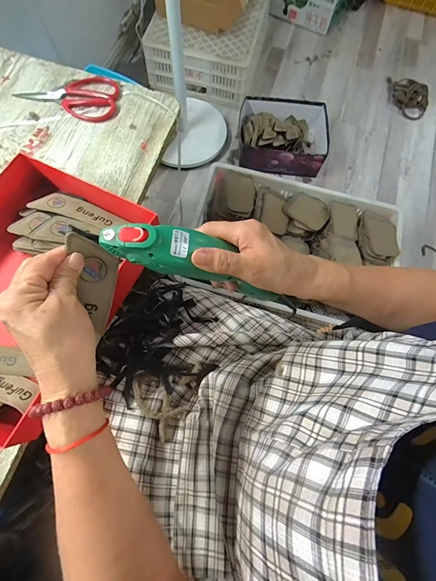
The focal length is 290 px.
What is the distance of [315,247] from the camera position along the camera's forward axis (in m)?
0.93

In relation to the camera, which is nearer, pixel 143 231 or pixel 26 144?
pixel 143 231

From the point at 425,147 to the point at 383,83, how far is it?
0.38m

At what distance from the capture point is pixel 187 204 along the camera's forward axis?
3.641 ft

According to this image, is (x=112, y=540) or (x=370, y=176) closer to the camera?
(x=112, y=540)

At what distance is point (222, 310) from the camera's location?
0.50 m

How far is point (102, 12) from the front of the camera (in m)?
1.29

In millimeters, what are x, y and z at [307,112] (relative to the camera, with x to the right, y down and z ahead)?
(368, -730, 1199)

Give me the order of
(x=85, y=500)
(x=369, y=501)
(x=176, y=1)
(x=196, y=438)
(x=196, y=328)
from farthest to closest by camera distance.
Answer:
(x=176, y=1), (x=196, y=328), (x=196, y=438), (x=85, y=500), (x=369, y=501)

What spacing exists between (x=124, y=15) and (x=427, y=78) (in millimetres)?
1427

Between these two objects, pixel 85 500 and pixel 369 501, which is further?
pixel 85 500

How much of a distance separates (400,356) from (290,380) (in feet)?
0.37

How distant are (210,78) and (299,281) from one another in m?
1.27

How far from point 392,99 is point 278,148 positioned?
679 mm

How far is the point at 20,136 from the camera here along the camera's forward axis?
1.724 feet

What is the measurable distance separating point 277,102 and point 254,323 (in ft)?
3.60

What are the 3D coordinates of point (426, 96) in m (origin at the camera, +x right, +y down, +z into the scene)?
(0.922, -0.858, 1.294)

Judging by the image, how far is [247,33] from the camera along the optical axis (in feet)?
3.88

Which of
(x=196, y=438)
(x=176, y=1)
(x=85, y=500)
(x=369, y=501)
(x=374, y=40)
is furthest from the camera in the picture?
(x=374, y=40)

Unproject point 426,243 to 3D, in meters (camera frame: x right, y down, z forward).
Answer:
(0.772, -0.175, 1.081)

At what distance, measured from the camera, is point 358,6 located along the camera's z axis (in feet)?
5.04

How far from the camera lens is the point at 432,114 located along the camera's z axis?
1272mm

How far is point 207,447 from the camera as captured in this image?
1.299ft
